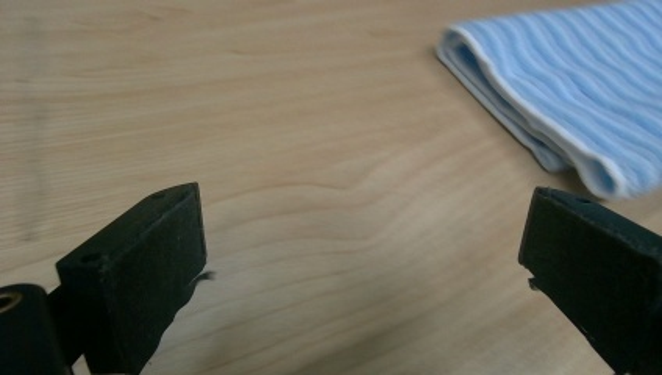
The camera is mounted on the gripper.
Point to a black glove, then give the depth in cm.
No black glove in this image
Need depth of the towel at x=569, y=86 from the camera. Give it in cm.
Approx. 20.4cm
